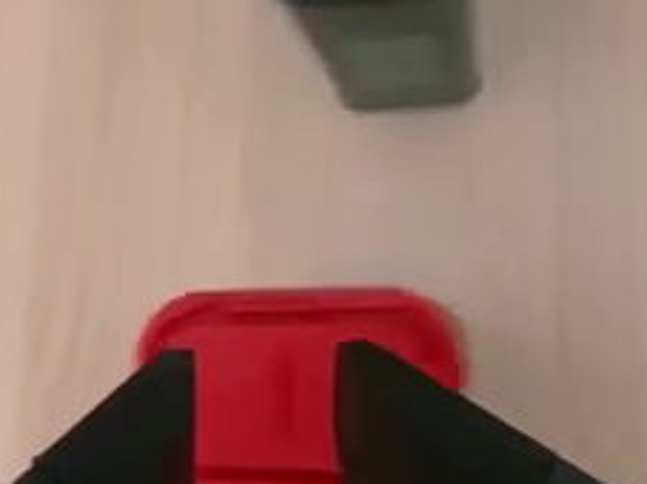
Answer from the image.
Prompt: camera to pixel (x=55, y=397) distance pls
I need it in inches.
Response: 8.8

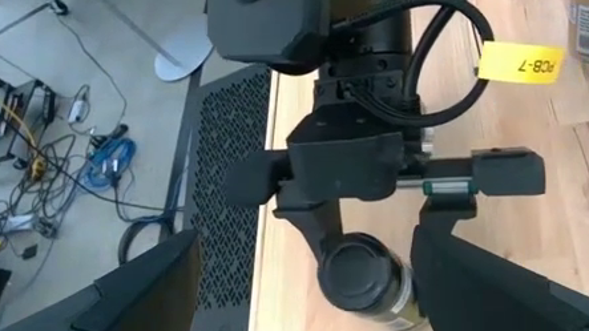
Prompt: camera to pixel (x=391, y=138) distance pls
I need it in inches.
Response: 8.2

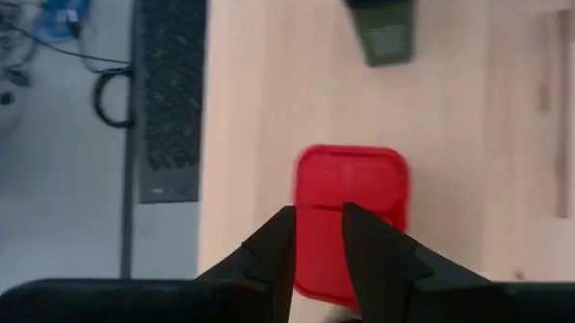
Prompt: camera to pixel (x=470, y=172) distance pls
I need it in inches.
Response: 7.1

